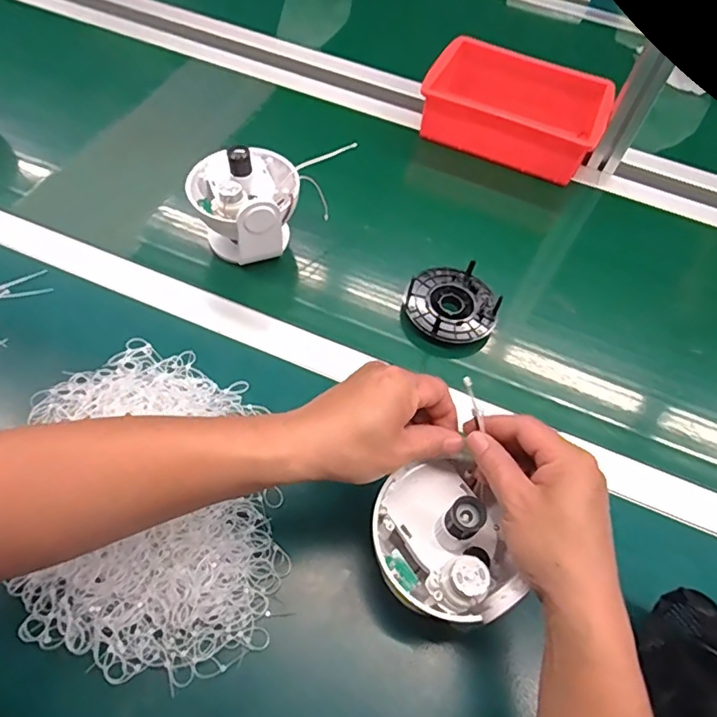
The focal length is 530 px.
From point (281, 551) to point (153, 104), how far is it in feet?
2.106

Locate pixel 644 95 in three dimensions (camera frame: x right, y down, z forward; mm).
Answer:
(352, -325, 657)

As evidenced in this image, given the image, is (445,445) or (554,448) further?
(445,445)

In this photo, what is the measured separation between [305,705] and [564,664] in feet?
0.613

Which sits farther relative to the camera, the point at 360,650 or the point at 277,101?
the point at 277,101

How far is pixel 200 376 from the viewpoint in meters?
0.513

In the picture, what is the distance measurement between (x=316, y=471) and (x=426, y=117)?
0.583 meters

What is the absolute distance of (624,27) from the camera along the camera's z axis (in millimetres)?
1054

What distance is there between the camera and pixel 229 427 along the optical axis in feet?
1.122

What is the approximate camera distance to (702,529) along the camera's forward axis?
48.7cm

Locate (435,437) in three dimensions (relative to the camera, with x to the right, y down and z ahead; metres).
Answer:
(0.055, 0.056, 0.381)

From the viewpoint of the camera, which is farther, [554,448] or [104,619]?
[104,619]

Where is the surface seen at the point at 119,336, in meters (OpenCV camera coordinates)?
(-0.239, -0.022, 0.533)

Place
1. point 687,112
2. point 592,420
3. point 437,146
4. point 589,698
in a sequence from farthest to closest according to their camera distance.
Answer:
point 687,112 → point 437,146 → point 592,420 → point 589,698

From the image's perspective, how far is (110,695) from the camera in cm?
37.3

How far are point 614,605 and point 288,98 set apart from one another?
76.0cm

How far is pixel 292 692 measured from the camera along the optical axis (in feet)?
1.253

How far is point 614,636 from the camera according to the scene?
0.930 ft

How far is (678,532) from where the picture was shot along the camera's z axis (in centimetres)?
48.3

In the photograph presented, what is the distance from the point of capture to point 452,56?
0.762 metres

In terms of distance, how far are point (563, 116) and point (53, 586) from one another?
858mm

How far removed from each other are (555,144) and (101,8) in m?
0.784

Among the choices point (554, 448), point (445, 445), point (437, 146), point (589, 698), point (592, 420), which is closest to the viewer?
point (589, 698)
